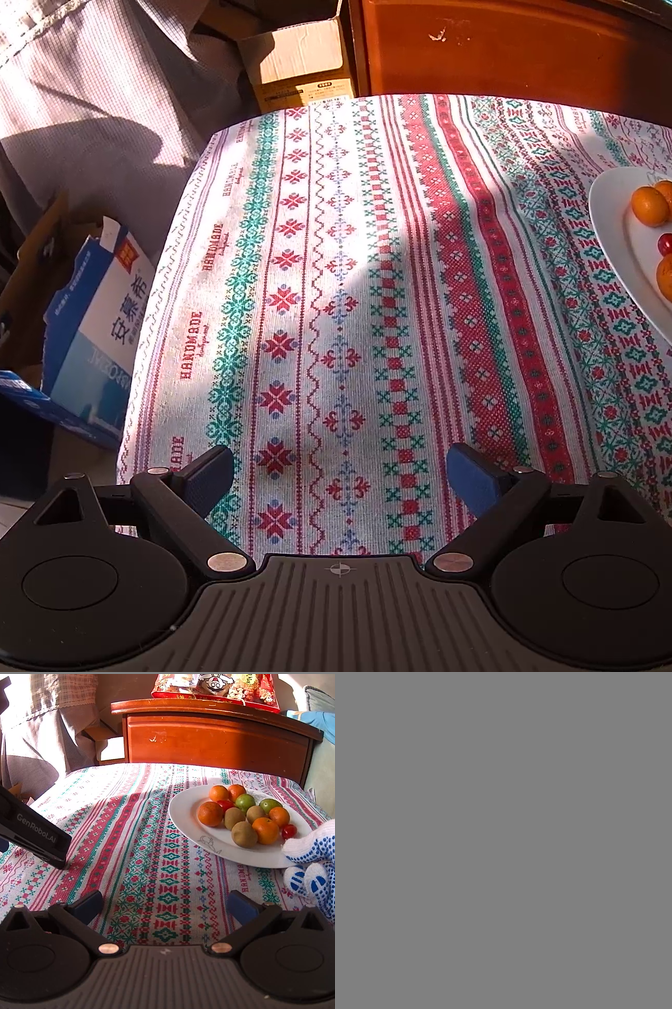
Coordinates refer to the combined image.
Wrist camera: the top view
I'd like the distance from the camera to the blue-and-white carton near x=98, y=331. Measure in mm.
385 millimetres

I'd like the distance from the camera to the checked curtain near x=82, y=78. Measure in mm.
291 millimetres

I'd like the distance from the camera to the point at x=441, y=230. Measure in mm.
220 millimetres

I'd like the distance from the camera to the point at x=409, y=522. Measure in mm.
144 millimetres

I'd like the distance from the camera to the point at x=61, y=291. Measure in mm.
320 millimetres

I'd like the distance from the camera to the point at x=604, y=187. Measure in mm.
217 millimetres

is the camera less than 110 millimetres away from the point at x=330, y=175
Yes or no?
no

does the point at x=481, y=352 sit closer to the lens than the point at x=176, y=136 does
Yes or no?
yes

